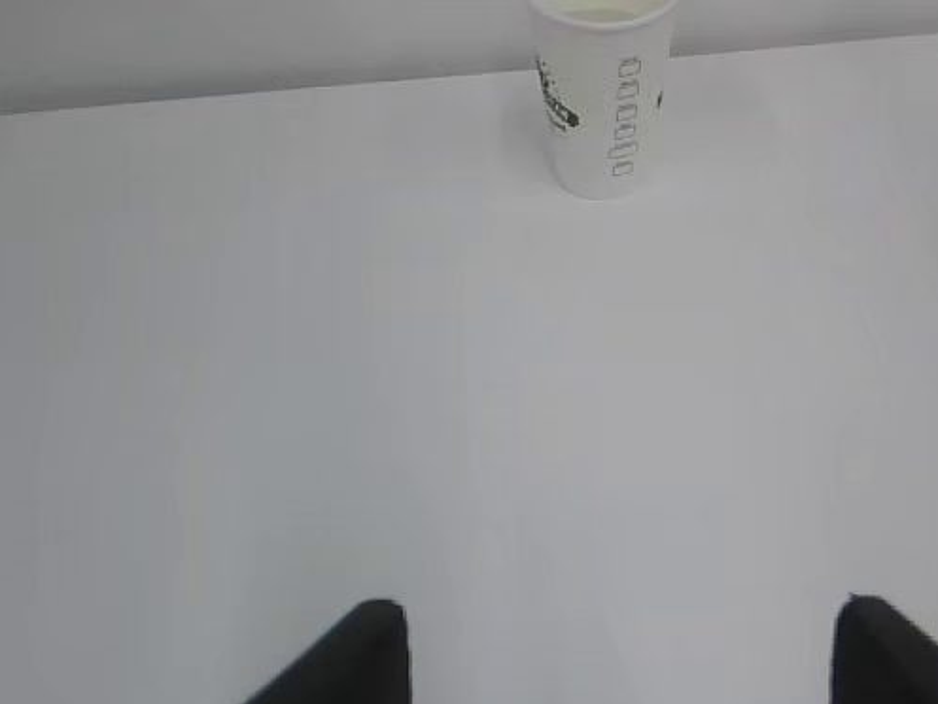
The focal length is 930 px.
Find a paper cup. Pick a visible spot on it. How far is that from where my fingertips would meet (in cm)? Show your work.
Where the fingertips would meet: pixel (620, 668), depth ≈ 12.0 cm
Paper cup: pixel (604, 95), depth ≈ 48.8 cm
Forward = object depth - fingertip depth = 48.8 - 12.0 = 36.8 cm
Right of the fingertips ≈ -0.2 cm
Down from the fingertips ≈ -20.3 cm
Total distance = sqrt(forward^2 + right^2 + down^2) = sqrt(36.8^2 + (-0.2)^2 + (-20.3)^2) = 42.0 cm
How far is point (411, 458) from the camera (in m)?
0.438
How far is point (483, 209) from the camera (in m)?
0.551
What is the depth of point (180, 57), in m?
0.624
